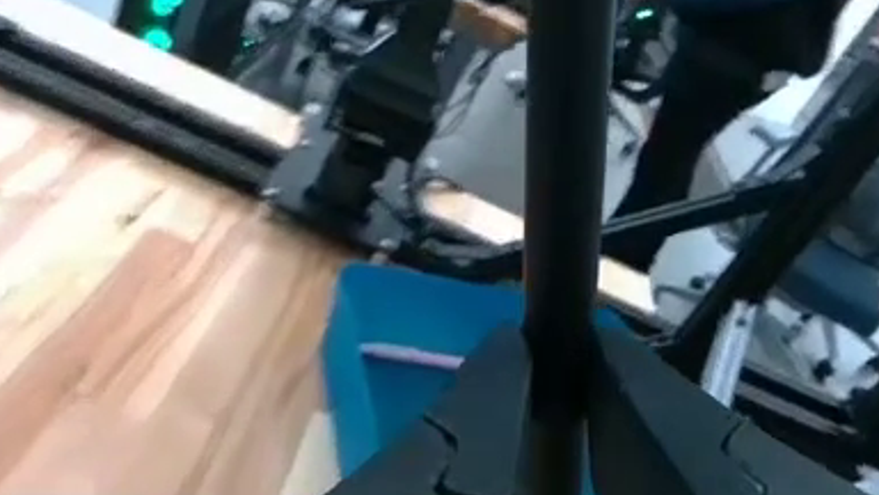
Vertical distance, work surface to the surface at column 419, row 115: 13.0 cm
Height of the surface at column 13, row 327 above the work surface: 0.0 cm
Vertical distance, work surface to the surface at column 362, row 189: 4.2 cm
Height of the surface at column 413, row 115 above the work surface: 12.8 cm
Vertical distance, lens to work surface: 38.7 cm
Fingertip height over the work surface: 32.4 cm
